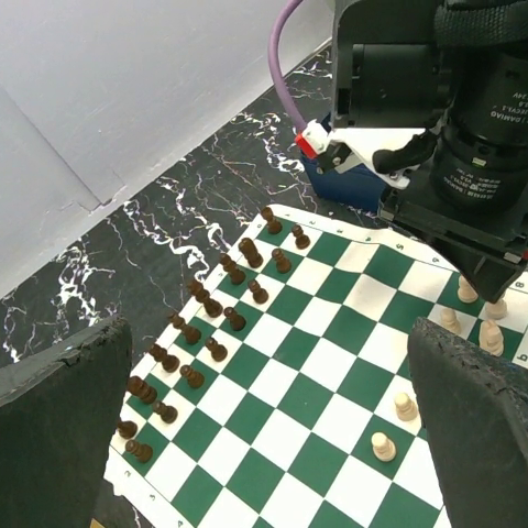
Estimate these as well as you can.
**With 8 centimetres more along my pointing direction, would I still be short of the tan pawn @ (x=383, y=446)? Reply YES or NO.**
NO

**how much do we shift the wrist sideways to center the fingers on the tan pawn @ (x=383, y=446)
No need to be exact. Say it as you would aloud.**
eight centimetres right

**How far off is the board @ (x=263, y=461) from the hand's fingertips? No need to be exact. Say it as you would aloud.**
twenty-seven centimetres

